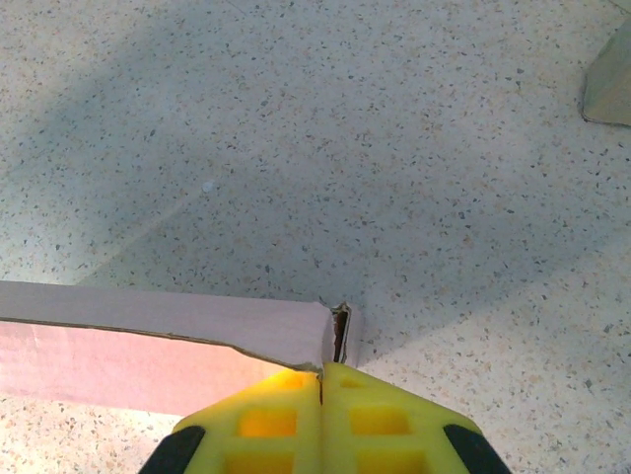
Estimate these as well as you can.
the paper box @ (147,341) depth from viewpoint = 93 millimetres.
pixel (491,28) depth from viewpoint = 259 millimetres.
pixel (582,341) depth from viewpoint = 209 millimetres.
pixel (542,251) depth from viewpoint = 222 millimetres.
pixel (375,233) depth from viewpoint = 239 millimetres.
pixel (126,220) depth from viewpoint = 268 millimetres.
